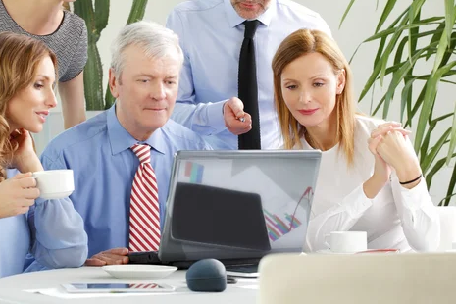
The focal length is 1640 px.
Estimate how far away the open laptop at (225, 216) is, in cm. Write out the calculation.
Edges: (130, 253), (298, 252)
True size ≈ 31.1 cm
Apparent size = sqrt((298 - 130)^2 + (253 - 252)^2) = 168 px
Depth = focal length * true size / apparent size = 1640 * 31.1 / 168 = 303.6 cm
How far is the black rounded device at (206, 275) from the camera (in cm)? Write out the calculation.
Edges: (185, 275), (226, 275)
True size ≈ 7.1 cm
Apparent size = 226 - 185 = 41 px
Depth = focal length * true size / apparent size = 1640 * 7.1 / 41 = 284.0 cm
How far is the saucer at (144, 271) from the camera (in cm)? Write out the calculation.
Edges: (102, 268), (177, 269)
True size ≈ 13.5 cm
Apparent size = sqrt((177 - 102)^2 + (269 - 268)^2) = 75 px
Depth = focal length * true size / apparent size = 1640 * 13.5 / 75 = 295.2 cm
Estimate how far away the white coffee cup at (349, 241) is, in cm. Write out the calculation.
Edges: (327, 242), (367, 242)
True size ≈ 7.6 cm
Apparent size = 367 - 327 = 40 px
Depth = focal length * true size / apparent size = 1640 * 7.6 / 40 = 311.6 cm
